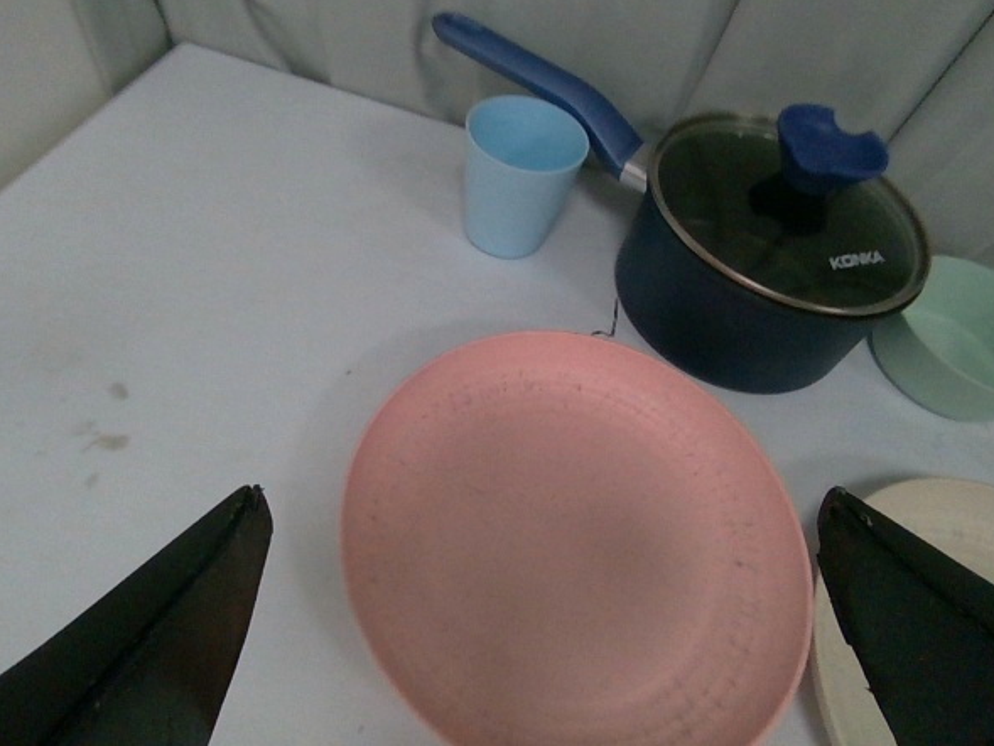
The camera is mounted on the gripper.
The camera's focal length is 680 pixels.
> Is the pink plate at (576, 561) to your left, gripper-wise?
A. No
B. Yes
A.
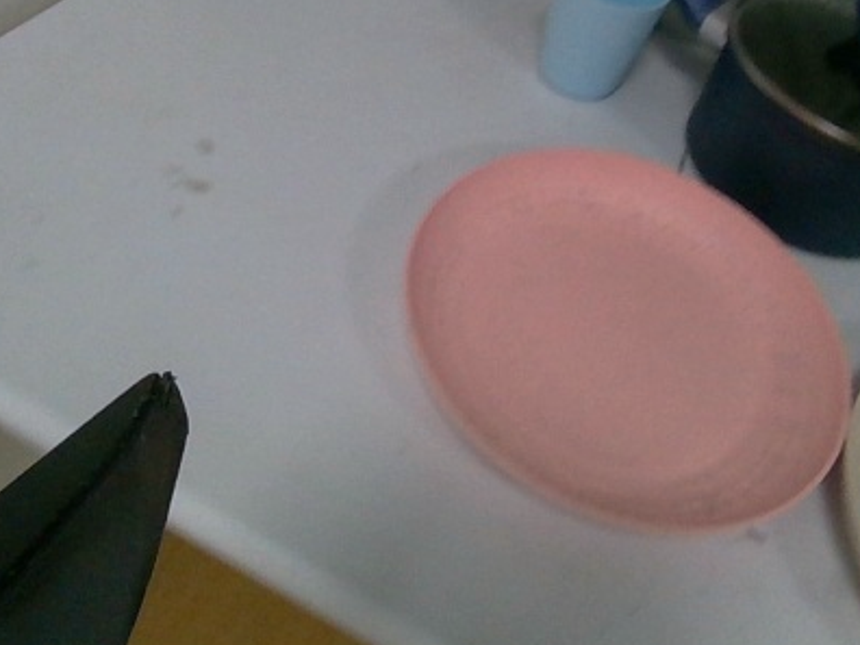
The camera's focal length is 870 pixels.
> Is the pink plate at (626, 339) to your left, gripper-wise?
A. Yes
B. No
B.
